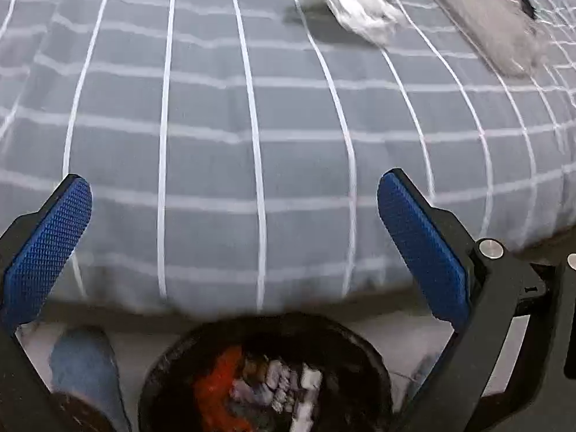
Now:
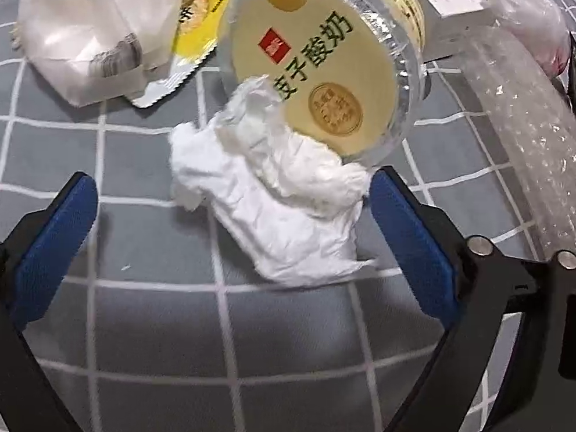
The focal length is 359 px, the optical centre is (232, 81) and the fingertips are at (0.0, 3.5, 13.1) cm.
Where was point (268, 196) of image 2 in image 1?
out of view
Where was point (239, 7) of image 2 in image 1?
out of view
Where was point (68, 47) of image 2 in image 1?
out of view
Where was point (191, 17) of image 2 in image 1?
out of view
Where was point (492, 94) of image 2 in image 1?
out of view
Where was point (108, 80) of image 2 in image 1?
out of view
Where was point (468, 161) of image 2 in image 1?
[442, 24]
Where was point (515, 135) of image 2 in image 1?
[470, 13]
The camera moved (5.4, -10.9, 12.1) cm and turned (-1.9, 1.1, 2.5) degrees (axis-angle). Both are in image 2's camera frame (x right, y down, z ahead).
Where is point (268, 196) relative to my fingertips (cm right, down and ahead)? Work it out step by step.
Match in image 1: out of view, so can't triangulate
Depth by eye ≈ 11.3 cm
Right of the camera ≈ 1.2 cm
Down from the camera ≈ 3.8 cm
From the fingertips = (right, down, depth) − fingertips = (1.2, 3.8, 11.3) − (0.0, 3.5, 13.1) = (1.2, 0.3, -1.8) cm
Between the fingers? yes
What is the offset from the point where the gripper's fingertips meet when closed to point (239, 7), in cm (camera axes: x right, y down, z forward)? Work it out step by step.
Match in image 1: out of view, so can't triangulate
Depth by eye ≈ 13.8 cm
Right of the camera = (x − centre x) × depth ÷ focal length = (239 − 232) × 13.8 ÷ 359 = 0.3 cm
Down from the camera = (y − centre y) × depth ÷ focal length = (7 − 81) × 13.8 ÷ 359 = -2.8 cm
From the fingertips = (right, down, depth) − fingertips = (0.3, -2.8, 13.8) − (0.0, 3.5, 13.1) = (0.3, -6.3, 0.7) cm
Between the fingers? no
